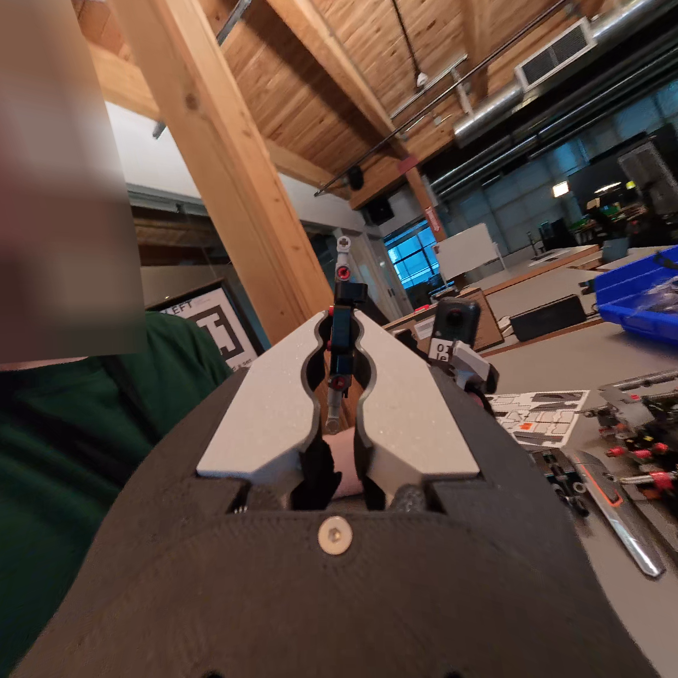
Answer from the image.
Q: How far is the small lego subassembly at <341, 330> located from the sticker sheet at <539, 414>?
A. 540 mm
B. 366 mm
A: B.
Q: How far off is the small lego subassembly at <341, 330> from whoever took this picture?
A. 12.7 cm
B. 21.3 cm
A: A.
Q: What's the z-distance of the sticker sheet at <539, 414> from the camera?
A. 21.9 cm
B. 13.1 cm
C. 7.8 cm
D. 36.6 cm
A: D.
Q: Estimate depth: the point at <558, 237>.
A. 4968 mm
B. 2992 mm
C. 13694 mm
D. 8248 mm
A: A.
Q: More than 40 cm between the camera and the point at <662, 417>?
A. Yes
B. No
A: B.
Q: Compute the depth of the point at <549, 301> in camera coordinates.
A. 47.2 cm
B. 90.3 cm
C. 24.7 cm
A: B.
